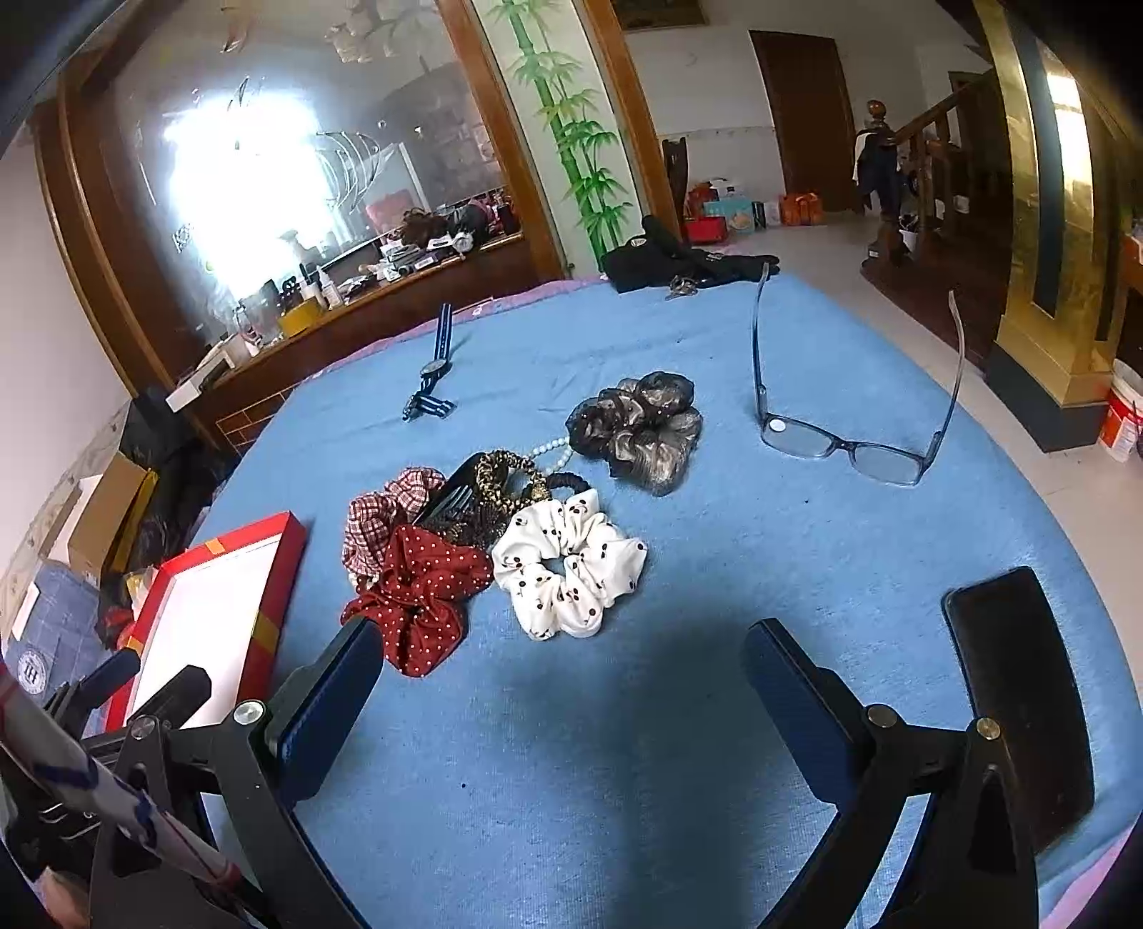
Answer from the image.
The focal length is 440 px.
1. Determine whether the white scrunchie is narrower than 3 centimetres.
no
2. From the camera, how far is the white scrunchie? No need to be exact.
~23 centimetres
